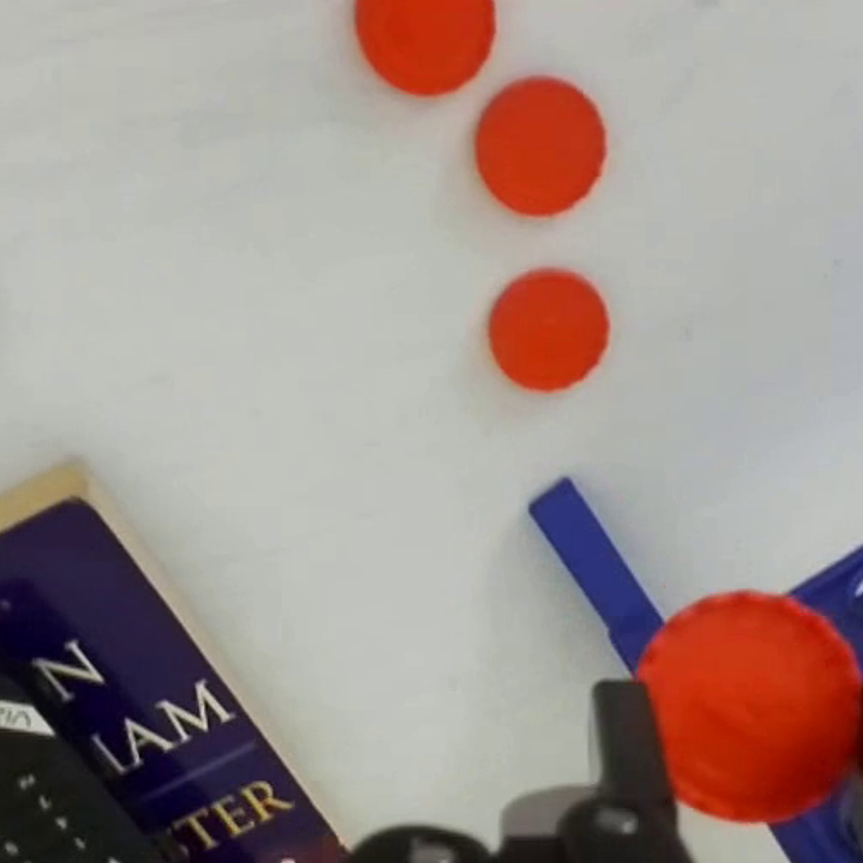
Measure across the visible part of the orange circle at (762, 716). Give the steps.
Physical size ≈ 3.1 cm
Edge pixels: (725, 593), (793, 817)
Apparent size = sqrt((793 - 725)^2 + (817 - 593)^2) = 234 px
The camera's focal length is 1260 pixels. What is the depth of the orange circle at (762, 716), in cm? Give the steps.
Depth = focal length * physical size / apparent size = 1260 * 3.1 / 234 = 16.7 cm
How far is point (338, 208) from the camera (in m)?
0.301
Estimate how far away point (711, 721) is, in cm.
16.6
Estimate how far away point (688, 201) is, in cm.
32.0
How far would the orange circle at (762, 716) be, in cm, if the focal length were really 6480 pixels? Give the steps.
Depth = focal length * physical size / apparent size = 6480 * 3.1 / 234 = 85.8 cm
